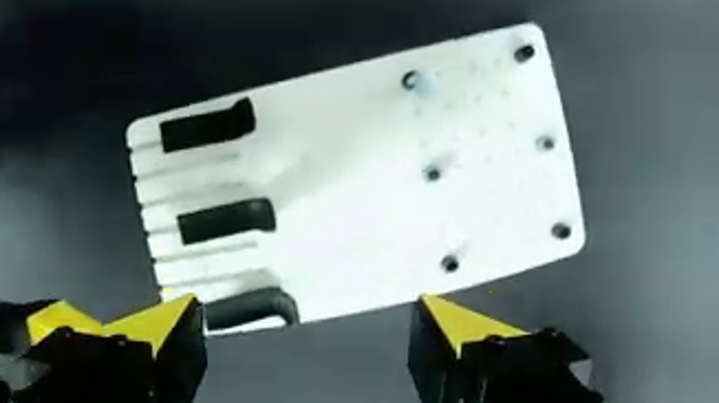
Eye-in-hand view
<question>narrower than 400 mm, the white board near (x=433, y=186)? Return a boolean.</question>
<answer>True</answer>
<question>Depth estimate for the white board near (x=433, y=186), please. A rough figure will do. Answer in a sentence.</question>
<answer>The depth of the white board near (x=433, y=186) is 0.29 m.</answer>
